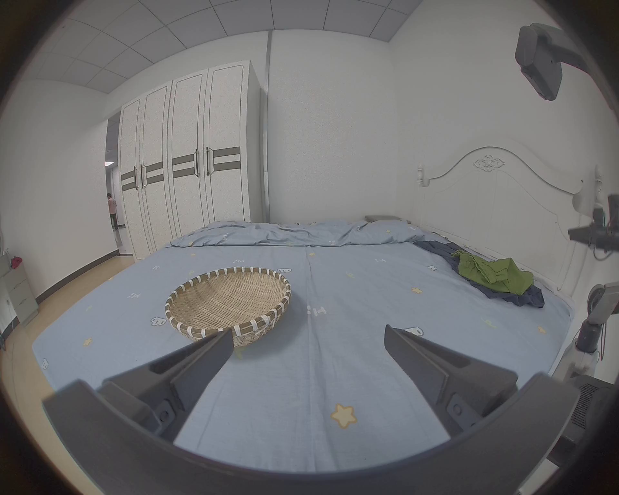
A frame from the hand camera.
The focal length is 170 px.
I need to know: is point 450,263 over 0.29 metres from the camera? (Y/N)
Y
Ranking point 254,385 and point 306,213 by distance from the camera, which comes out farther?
Point 306,213
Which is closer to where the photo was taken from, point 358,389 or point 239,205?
Point 358,389
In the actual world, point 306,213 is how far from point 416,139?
About 1.41 metres
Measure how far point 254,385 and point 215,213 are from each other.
About 1.43 metres
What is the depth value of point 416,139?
About 1.29 metres
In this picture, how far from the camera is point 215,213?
About 1.33 metres
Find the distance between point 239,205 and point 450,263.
About 1.48 metres
